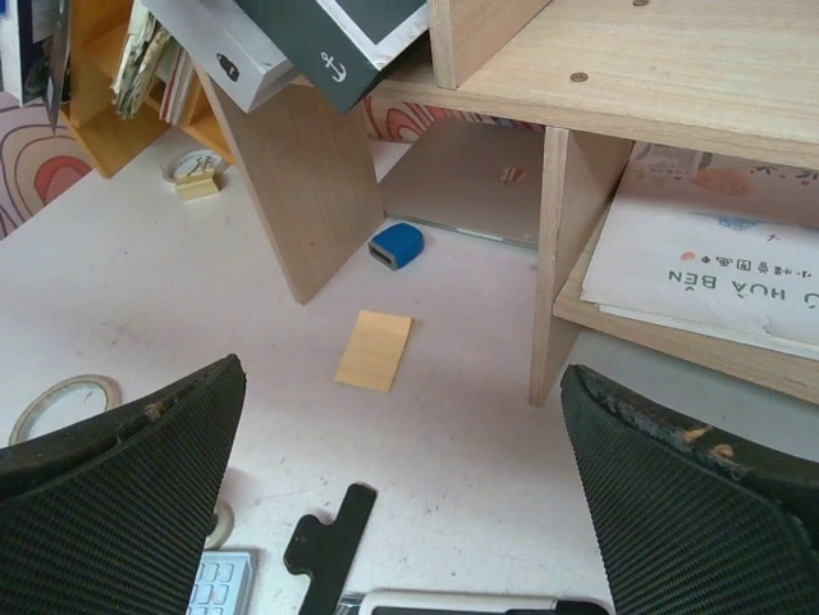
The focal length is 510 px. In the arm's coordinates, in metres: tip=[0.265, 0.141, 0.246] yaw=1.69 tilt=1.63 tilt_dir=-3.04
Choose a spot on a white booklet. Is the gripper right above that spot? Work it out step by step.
White booklet: pixel (707, 250)
Spot straight below the gripper: (457, 596)
Error right in the picture ≈ 0.167 m
Error up in the picture ≈ 0.144 m
Picture right, in the arm's axes = (cos(yaw), sin(yaw)) = (cos(1.69), sin(1.69)) = (-0.119, 0.993)
Picture up, in the arm's axes = (-sin(yaw), cos(yaw)) = (-0.993, -0.119)
Move = error right · picture right + error up · picture up = 0.167 · (-0.119, 0.993) + 0.144 · (-0.993, -0.119) = (-0.163, 0.149) m
Goal = tip + move = (0.265, 0.141) + (-0.163, 0.149) = (0.102, 0.290) m
Distance to move = √((-0.163)² + 0.149²) = 0.221 m
Lined up (within 0.02 m)? 0.221 ≥ 0.02, so no
